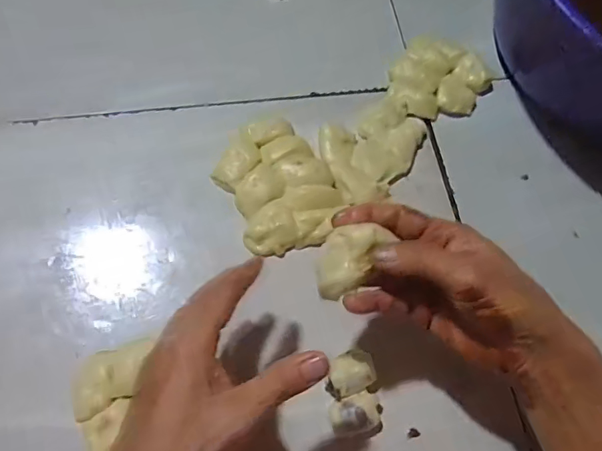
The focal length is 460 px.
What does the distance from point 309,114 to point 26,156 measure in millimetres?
290

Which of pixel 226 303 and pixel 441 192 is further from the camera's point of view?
pixel 441 192

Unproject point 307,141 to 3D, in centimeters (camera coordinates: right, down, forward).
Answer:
(0.6, -8.8, 47.9)

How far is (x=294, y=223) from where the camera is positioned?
1.424 feet

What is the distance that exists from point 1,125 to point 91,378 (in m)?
0.28

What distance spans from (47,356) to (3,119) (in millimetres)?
244

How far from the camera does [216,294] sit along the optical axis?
29.4 centimetres

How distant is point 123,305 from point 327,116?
0.29m

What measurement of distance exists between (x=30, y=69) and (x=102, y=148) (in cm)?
13.0

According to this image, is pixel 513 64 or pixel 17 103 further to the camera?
pixel 513 64

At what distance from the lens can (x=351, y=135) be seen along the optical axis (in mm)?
485

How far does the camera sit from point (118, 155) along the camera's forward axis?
1.557 feet

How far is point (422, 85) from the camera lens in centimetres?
50.7

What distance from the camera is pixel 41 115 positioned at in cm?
46.3

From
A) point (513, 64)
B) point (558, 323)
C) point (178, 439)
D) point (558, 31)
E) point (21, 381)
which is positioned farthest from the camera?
point (513, 64)

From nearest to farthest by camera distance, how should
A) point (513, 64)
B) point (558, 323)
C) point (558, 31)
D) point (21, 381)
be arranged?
point (558, 323) → point (21, 381) → point (558, 31) → point (513, 64)

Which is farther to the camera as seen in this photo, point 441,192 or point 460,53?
point 460,53

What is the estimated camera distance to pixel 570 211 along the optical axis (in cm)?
48.9

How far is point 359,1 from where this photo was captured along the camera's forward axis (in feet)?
2.10

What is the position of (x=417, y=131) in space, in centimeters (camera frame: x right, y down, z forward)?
(12.3, -10.0, 49.3)

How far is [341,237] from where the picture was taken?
0.993ft

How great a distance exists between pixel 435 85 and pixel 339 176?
0.527 feet

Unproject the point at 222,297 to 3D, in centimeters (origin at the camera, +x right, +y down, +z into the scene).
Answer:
(-5.0, 4.7, 29.5)
